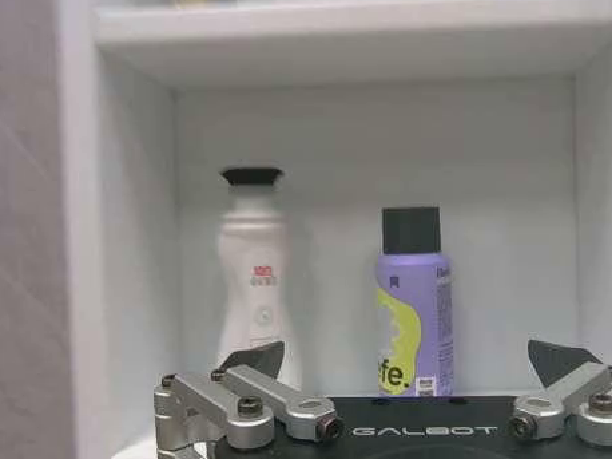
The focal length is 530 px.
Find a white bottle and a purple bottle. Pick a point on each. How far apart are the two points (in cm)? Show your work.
White bottle: pixel (255, 281), depth ≈ 31.0 cm
Purple bottle: pixel (414, 305), depth ≈ 30.6 cm
Gap in the image plane ≈ 9.5 cm
Depth gap = 31.0 − 30.6 = 0.4 cm
Distance = √(gap in the image plane² + depth gap²) = √(9.5² + 0.4²) = 9.5 cm
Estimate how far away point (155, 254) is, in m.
0.321
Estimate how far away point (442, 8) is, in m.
0.260
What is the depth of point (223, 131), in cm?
36.2
